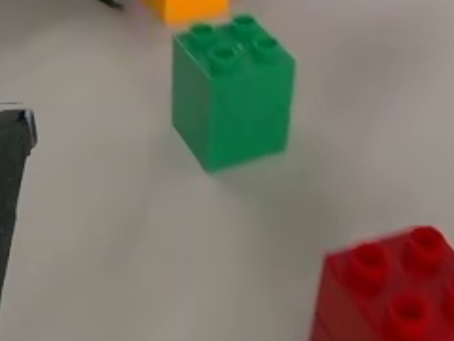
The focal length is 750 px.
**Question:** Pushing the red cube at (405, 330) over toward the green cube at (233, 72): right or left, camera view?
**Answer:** left

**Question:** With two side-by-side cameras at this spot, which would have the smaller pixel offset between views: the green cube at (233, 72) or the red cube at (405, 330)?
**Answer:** the green cube

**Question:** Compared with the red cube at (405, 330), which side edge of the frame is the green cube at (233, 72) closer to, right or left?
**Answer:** left

